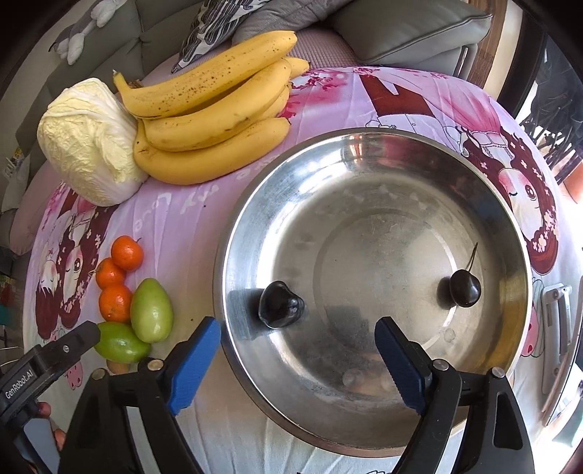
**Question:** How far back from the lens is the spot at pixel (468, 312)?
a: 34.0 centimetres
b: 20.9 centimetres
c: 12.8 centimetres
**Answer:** c

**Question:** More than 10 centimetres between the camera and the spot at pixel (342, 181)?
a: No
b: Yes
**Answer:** b

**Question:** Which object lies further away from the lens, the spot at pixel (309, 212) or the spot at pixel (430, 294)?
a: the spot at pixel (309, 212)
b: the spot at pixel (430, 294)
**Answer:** a

